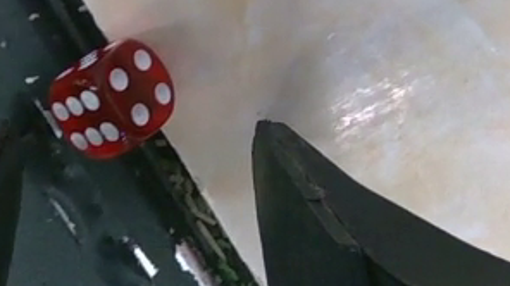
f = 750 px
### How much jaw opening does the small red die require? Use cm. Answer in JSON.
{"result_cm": 2.3}

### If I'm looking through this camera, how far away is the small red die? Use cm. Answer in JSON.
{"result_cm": 13.6}

